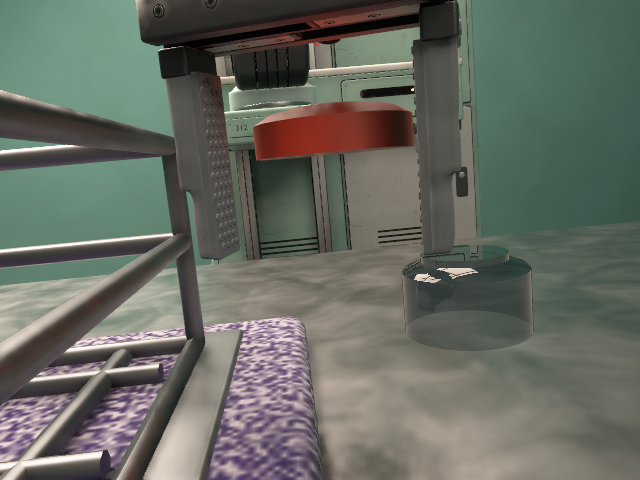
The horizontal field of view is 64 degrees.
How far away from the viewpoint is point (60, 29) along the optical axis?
6.020 feet

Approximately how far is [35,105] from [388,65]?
87.6 centimetres

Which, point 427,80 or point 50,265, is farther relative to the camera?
point 50,265

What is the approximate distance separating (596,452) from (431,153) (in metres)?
0.12

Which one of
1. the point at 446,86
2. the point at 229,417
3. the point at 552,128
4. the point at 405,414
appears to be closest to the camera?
the point at 446,86

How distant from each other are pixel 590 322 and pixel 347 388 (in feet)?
0.53

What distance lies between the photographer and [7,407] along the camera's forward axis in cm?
22.4

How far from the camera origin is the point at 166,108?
1.90m

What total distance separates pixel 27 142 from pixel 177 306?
1.78m

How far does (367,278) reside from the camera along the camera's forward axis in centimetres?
47.7

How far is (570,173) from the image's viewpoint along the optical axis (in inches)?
80.09

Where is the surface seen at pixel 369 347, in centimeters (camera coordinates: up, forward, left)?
(-6.3, 30.1, -2.9)

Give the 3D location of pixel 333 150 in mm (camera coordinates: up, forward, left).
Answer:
(34, 194, -5)

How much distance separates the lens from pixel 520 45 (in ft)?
6.40

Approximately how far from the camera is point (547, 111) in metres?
1.99

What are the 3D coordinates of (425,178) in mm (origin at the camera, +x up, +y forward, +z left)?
(22, 180, -37)

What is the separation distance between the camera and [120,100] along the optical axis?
6.175ft

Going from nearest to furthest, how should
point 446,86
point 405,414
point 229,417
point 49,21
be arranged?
1. point 446,86
2. point 229,417
3. point 405,414
4. point 49,21

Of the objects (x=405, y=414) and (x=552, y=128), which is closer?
(x=405, y=414)

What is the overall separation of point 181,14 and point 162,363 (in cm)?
16.7

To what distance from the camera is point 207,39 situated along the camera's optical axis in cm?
20.2

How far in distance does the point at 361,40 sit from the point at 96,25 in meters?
1.30

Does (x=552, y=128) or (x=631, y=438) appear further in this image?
(x=552, y=128)
